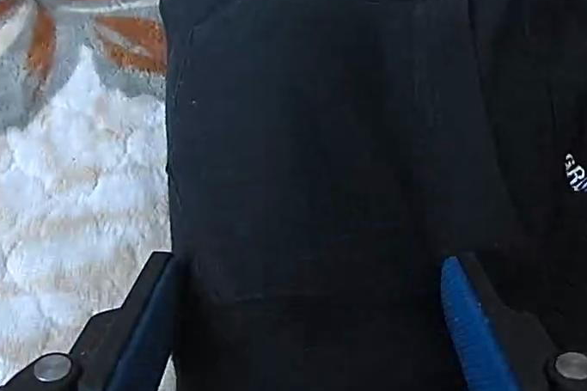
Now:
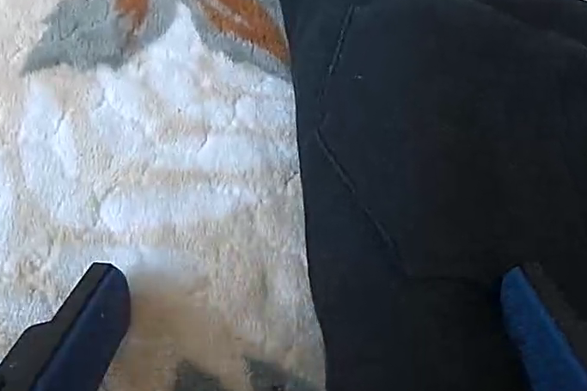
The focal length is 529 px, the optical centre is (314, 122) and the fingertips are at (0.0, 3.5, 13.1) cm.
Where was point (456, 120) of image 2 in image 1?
[298, 126]
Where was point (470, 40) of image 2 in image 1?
[313, 37]
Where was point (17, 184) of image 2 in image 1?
out of view
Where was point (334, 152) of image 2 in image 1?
[177, 183]
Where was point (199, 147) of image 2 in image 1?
[90, 191]
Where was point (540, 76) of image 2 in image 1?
[405, 56]
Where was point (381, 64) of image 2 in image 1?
[216, 87]
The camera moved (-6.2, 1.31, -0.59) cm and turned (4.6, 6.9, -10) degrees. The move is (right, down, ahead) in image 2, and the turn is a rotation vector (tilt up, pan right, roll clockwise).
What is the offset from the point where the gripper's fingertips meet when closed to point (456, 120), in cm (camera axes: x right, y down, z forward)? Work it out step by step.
In image 1: (298, 126)
Lens distortion: small
Without the rotation = (298, 126) rotated by (-4.6, -6.9, 10) degrees = (230, 160)
Shift in x = 230 − 456 = -226 px
Pixels from centre = 230 − 314 = -84 px
Depth = (focal length × move right − pixels from centre × move ahead) / shift = (529 × (-6.2) − (-84) × (-0.59)) / (-226) = (-3279.8 − 49.56) / (-226) = -3329.36 / (-226) = 14.7 cm
Right of the camera ≈ 4.1 cm
Down from the camera ≈ -0.1 cm
From the fingertips = (right, down, depth) − fingertips = (4.1, -0.1, 14.7) − (0.0, 3.5, 13.1) = (4.1, -3.6, 1.6) cm
Between the fingers? no
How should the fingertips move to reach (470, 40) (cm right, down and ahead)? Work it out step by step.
In image 1: (313, 37)
Lens distortion: small
Without the rotation = (313, 37) rotated by (-4.6, -6.9, 10) degrees = (261, 75)
Shift in x = 261 − 470 = -209 px
Pixels from centre = 261 − 314 = -53 px
Depth = (focal length × move right − pixels from centre × move ahead) / shift = (529 × (-6.2) − (-53) × (-0.59)) / (-209) = (-3279.8 − 31.27) / (-209) = -3311.07 / (-209) = 15.8 cm
Right of the camera ≈ 4.9 cm
Down from the camera ≈ -2.5 cm
From the fingertips = (right, down, depth) − fingertips = (4.9, -2.5, 15.8) − (0.0, 3.5, 13.1) = (4.9, -6.0, 2.7) cm
Between the fingers? no
